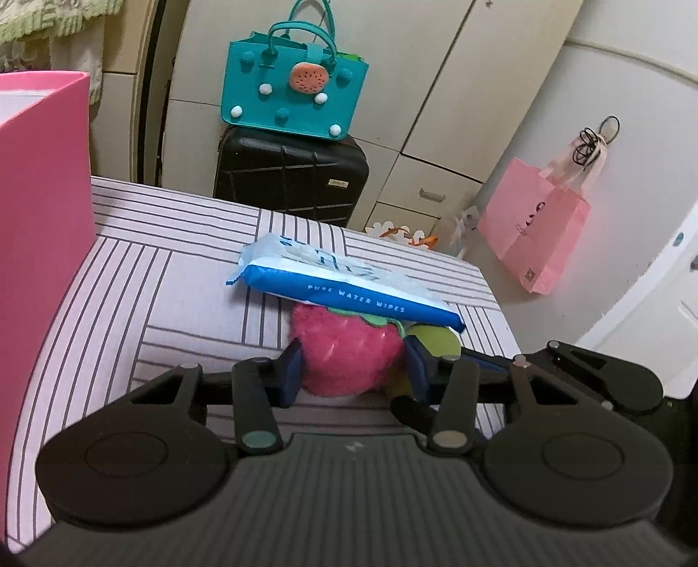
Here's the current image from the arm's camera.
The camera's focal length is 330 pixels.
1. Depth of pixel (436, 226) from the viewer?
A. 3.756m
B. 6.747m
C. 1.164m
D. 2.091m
C
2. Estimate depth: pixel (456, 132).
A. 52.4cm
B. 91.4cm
B
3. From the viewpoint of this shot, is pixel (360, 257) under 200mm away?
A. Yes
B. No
B
